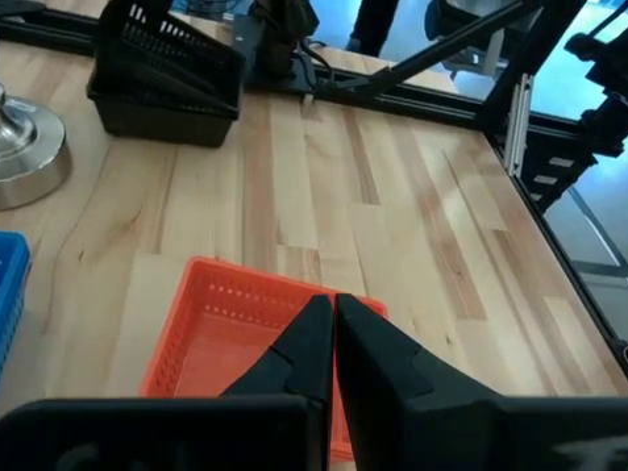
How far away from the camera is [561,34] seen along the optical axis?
62.6cm

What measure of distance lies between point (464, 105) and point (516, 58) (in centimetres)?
11.0

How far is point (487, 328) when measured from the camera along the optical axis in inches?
17.49

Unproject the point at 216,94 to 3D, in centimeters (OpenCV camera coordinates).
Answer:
(-11.8, -17.1, 50.9)

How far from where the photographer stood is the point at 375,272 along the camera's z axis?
1.482 feet

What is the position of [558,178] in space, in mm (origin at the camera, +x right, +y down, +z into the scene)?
(465, -109, 833)

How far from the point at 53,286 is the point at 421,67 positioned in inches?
22.28

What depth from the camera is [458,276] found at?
1.586ft

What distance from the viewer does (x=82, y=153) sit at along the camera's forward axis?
1.460 feet

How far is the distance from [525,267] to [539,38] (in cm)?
34.7

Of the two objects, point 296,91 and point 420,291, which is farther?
point 296,91

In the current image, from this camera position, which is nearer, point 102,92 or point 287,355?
point 287,355

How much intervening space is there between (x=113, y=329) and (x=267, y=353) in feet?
0.999

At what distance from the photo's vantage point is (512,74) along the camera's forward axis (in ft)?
2.204

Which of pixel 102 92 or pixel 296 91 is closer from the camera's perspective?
pixel 102 92

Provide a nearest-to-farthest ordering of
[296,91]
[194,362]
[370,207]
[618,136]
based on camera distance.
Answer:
[194,362], [370,207], [296,91], [618,136]

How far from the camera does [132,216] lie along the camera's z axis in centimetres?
40.9

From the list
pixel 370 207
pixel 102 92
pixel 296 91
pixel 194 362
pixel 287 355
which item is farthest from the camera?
pixel 296 91

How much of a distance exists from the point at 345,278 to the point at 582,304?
0.968ft

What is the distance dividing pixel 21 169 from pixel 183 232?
15.2 centimetres

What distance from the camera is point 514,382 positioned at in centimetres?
41.0

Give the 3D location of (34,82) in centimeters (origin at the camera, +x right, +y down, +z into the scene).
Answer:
(-34.2, -18.8, 50.1)

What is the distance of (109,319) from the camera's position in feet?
1.097
